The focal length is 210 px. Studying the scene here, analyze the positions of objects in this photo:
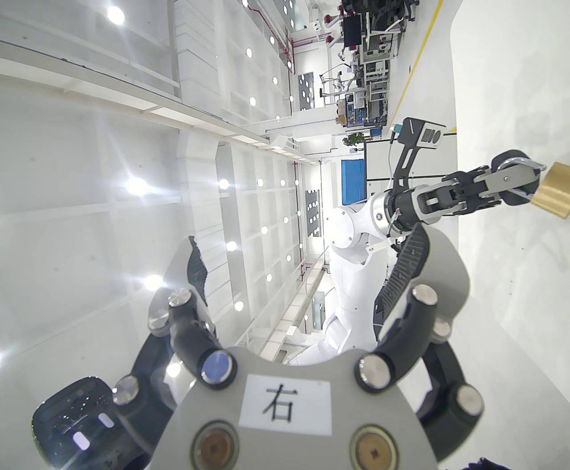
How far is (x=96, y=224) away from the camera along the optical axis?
84.00 inches

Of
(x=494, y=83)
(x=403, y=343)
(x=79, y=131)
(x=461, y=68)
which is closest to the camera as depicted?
(x=403, y=343)

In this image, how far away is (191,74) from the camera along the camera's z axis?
3.010 metres

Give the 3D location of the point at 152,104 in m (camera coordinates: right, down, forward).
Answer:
(-1.536, -1.375, 2.274)

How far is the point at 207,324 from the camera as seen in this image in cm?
7.6

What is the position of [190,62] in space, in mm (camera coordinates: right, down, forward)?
(-1464, -2429, 2985)

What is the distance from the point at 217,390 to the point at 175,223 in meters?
3.412

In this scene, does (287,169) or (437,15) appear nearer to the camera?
(437,15)

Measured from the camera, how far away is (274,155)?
560.3 centimetres

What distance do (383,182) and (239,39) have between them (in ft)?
14.170

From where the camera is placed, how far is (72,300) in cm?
194.1

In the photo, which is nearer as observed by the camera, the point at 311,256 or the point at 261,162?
the point at 261,162

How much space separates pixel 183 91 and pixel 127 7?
1.101 meters

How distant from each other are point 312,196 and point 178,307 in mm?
6465

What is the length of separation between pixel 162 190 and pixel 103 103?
3.747ft

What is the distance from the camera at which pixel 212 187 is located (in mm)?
3549

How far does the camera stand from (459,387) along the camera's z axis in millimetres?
62

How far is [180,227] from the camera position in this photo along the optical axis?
3117 millimetres

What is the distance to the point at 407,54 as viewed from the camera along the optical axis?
347.1 centimetres

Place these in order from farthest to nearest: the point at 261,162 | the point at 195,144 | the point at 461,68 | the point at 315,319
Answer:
the point at 315,319
the point at 261,162
the point at 195,144
the point at 461,68

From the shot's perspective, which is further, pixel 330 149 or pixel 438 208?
pixel 330 149

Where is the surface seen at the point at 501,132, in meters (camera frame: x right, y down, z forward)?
(0.317, -0.142, 0.300)

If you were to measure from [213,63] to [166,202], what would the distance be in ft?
8.155
